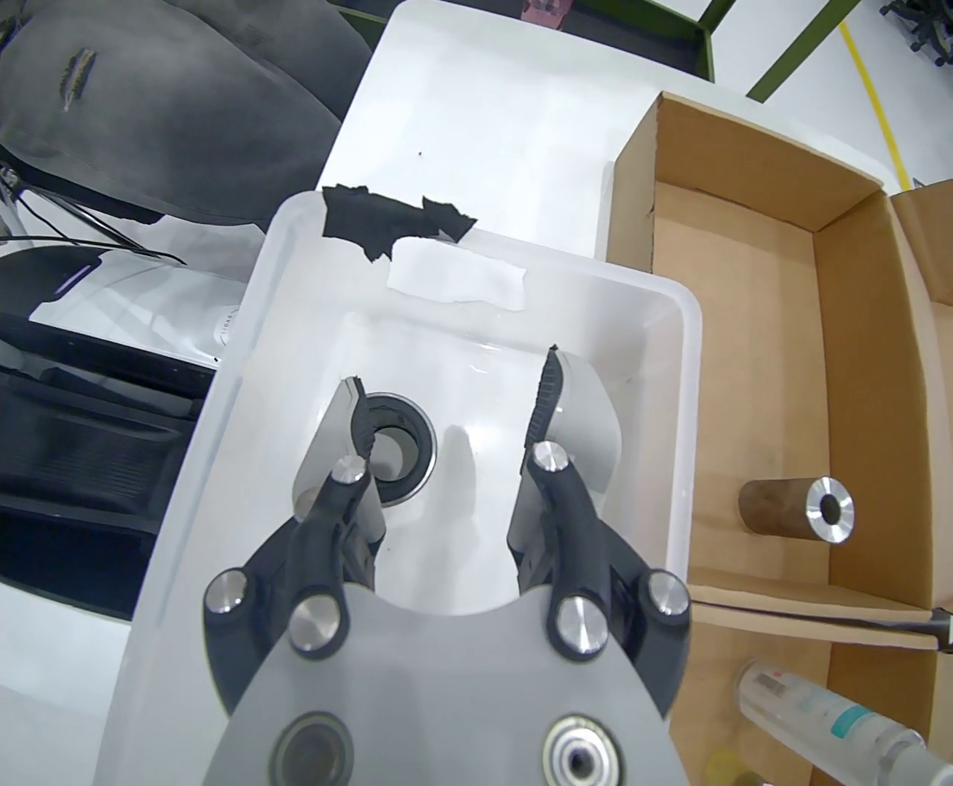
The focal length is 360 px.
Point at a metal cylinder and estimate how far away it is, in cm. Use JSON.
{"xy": [796, 509], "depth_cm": 20.1}
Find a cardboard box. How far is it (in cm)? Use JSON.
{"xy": [730, 312], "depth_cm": 27.9}
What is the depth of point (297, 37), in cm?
36.7
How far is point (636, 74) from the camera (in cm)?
33.7
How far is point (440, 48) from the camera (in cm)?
31.8
